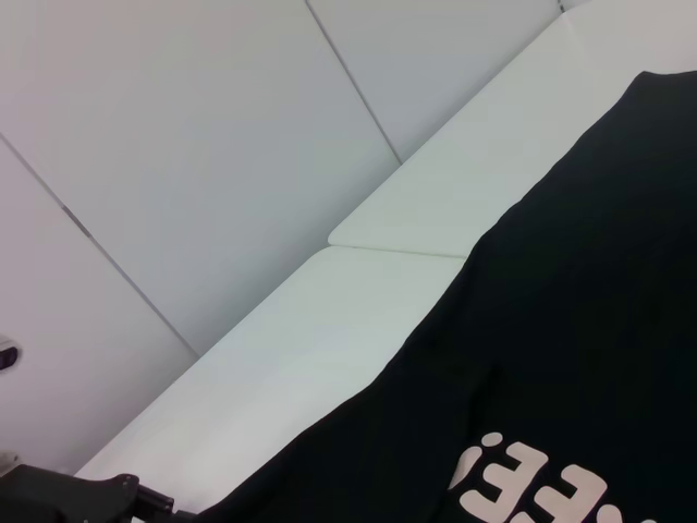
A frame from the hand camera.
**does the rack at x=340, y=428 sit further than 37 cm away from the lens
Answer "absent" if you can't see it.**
absent

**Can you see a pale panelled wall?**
Yes

